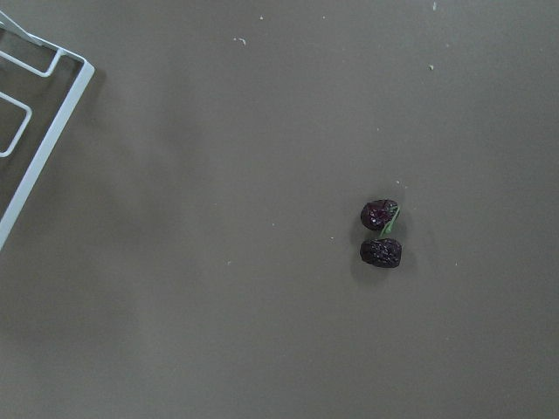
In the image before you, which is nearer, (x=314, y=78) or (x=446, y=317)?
(x=446, y=317)

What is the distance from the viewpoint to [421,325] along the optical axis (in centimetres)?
31.2

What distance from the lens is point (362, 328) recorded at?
31.3 cm

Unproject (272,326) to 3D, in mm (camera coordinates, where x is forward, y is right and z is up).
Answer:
(315, -5, -89)

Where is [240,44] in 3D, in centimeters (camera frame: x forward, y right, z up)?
(34.3, -3.3, 14.1)

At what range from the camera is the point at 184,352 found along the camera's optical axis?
31.5 cm

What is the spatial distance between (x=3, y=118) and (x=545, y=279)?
454 mm

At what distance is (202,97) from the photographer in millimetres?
339

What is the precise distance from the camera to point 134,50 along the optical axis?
0.346 meters

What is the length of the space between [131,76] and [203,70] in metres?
0.062

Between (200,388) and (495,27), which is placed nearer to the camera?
(200,388)

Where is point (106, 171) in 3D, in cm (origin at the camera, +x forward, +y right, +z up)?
(33.4, -14.3, 3.3)

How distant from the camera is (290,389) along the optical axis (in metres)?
0.309

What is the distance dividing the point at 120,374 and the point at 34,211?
0.149m

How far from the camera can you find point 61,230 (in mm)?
330

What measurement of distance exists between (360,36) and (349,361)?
0.264 meters

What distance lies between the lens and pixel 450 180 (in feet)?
1.063

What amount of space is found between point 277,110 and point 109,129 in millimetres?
140

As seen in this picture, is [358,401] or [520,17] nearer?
[358,401]

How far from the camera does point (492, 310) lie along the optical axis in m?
0.311

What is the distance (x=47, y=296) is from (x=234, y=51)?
0.252 metres
